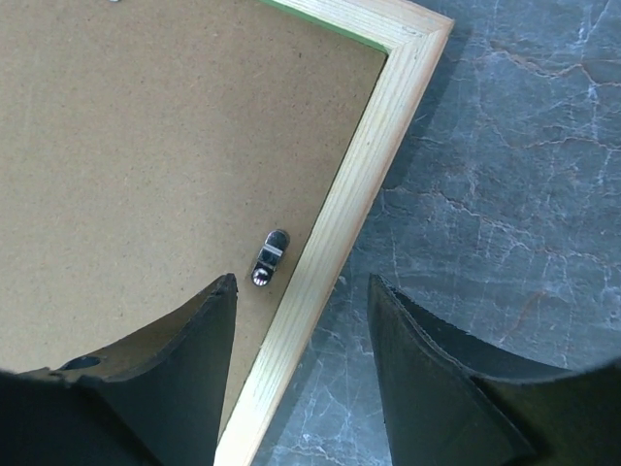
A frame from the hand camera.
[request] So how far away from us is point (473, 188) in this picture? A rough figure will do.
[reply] approx. 16cm
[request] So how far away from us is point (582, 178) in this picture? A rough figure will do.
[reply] approx. 15cm
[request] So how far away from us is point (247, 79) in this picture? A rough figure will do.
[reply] approx. 16cm
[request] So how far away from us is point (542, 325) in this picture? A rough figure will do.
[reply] approx. 16cm
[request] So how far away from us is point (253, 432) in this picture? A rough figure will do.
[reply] approx. 18cm
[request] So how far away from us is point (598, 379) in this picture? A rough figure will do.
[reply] approx. 4cm
